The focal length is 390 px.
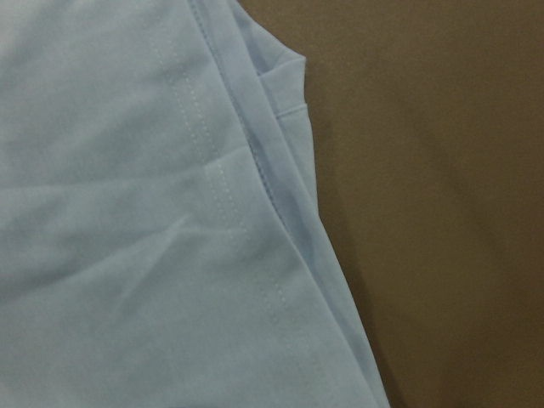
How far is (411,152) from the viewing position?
0.500 feet

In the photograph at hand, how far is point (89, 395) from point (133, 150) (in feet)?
0.299

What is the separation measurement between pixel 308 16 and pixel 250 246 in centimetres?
9.5

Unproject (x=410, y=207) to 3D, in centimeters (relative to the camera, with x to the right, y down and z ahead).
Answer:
(5.3, 0.2, 15.0)

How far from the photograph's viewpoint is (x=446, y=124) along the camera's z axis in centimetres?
15.3

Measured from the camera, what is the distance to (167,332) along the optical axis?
14.3 centimetres

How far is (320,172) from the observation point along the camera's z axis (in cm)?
15.2

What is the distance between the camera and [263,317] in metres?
0.144

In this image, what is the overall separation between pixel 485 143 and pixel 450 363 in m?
0.084

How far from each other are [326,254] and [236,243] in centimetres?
3.4

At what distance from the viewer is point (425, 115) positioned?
0.154 m

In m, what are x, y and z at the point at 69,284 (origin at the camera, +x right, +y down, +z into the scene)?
(-0.075, 0.030, 0.145)

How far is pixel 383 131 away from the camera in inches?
6.04

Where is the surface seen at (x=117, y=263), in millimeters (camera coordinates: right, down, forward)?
(-58, 23, 146)

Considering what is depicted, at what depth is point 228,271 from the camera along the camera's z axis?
0.145m

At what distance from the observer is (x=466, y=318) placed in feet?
0.477

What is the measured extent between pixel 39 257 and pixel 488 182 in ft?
0.565

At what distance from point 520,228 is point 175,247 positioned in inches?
5.14
